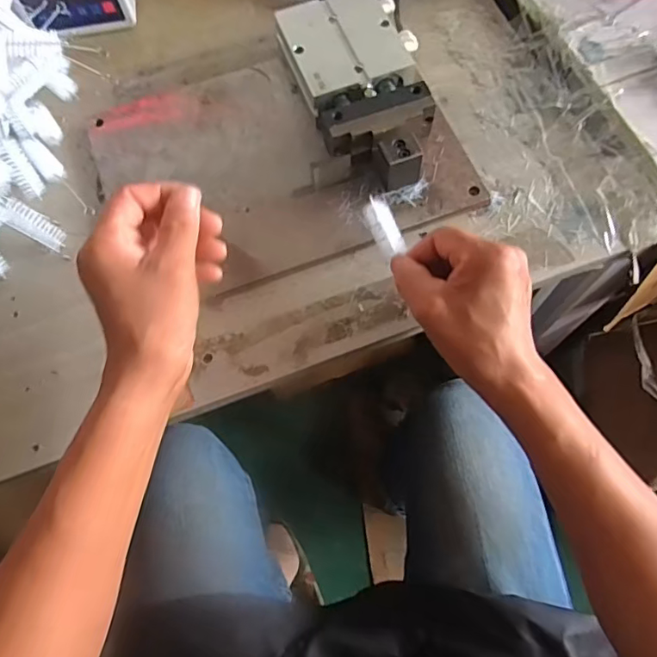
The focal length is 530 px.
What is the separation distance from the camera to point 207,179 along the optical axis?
18.64 inches

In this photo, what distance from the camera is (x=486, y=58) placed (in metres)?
0.528

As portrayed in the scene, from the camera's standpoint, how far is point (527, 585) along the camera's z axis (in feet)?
1.523

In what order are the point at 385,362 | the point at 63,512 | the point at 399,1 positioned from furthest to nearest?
the point at 385,362 > the point at 399,1 > the point at 63,512

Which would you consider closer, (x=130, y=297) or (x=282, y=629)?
(x=130, y=297)

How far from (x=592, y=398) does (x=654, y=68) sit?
0.546 meters

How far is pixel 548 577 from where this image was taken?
1.556ft

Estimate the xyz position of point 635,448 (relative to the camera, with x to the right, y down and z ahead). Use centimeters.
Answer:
(43.7, 17.0, 75.1)

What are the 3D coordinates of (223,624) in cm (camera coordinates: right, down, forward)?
(-9.0, 25.2, 45.1)

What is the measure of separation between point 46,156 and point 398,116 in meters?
0.317

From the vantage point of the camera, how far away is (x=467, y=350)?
33.4 cm

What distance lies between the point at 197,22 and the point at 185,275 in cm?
39.6

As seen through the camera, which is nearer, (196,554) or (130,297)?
(130,297)

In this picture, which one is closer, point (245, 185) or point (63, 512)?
point (63, 512)

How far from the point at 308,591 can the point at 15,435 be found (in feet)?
2.212

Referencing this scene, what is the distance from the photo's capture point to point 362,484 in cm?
104.9

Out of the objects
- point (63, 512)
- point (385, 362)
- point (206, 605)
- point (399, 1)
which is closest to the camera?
point (63, 512)

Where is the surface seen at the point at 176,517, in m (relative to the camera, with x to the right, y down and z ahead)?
(-0.140, 0.173, 0.486)

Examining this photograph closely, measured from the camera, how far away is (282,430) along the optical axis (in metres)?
1.075

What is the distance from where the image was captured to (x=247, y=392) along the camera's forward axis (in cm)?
41.5

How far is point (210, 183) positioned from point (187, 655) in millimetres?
401

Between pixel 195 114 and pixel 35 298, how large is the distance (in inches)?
8.70

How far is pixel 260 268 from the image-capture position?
0.443 metres
